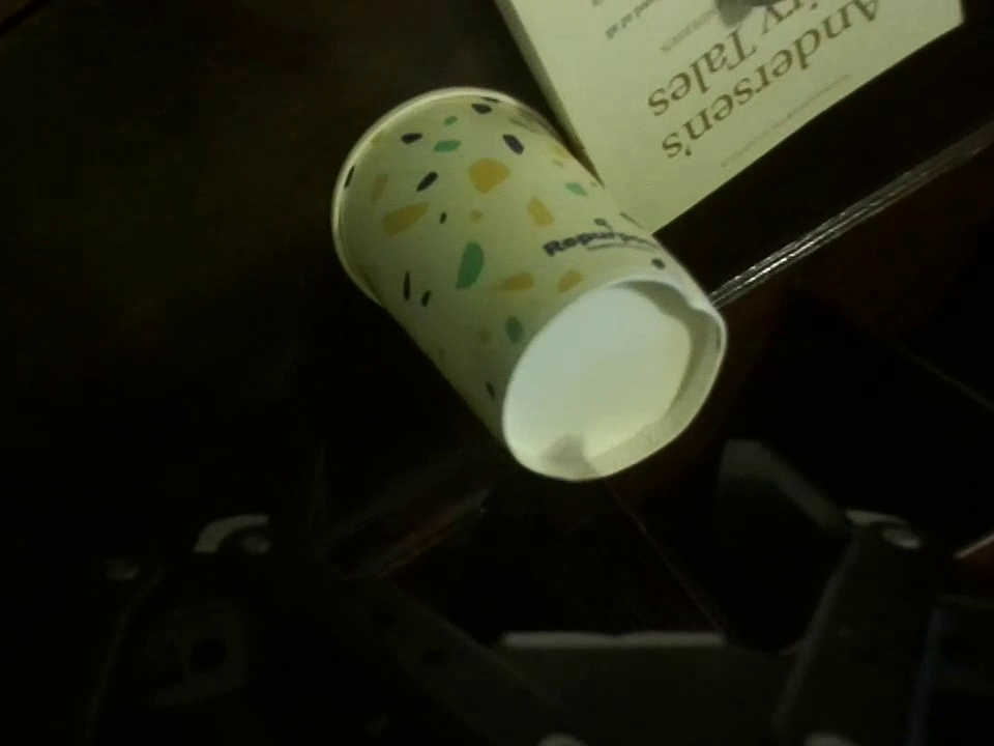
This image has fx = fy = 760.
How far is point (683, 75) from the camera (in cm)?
24.5
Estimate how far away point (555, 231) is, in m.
0.186
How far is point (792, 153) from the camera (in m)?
0.301
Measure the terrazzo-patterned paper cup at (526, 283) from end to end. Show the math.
Physical size ≈ 13.3 cm
Edges: (378, 121), (670, 440)
Size in the image = √((670 − 378)² + (440 − 121)²) = 432 px
